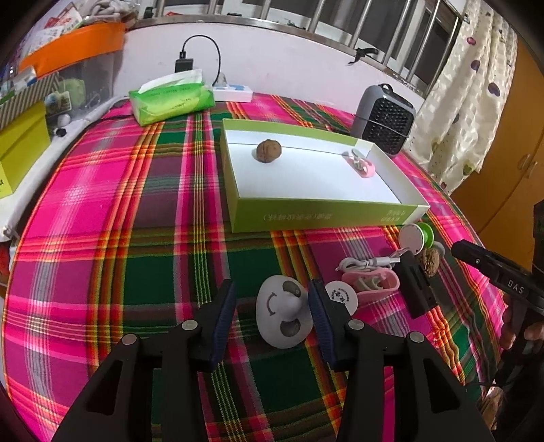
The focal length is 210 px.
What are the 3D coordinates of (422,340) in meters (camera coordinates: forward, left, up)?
(0.059, -0.060, -0.043)

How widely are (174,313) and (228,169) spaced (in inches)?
4.59

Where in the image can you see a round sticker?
[341,296]

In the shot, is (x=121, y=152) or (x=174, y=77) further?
(x=174, y=77)

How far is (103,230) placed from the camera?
0.13 metres

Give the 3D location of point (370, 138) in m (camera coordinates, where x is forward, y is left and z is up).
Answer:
(0.323, -0.178, 0.168)

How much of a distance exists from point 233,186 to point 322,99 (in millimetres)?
580

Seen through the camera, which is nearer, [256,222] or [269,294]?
[269,294]

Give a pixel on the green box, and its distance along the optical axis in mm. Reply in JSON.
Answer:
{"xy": [320, 214], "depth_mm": 166}

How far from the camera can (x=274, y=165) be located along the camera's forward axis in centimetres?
23.3

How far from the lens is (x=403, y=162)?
0.40 meters

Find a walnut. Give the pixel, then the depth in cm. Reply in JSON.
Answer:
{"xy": [269, 150], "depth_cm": 21.7}

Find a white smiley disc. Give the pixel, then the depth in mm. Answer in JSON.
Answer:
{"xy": [284, 315], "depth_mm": 108}

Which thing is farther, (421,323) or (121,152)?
(121,152)

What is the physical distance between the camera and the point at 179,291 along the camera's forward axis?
0.400 feet

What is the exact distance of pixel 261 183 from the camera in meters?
0.21

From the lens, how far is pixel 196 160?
0.21m

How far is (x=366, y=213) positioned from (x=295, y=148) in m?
0.15

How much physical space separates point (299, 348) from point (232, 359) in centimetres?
4.2

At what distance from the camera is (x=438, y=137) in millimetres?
570

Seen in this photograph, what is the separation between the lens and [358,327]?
7.2 cm
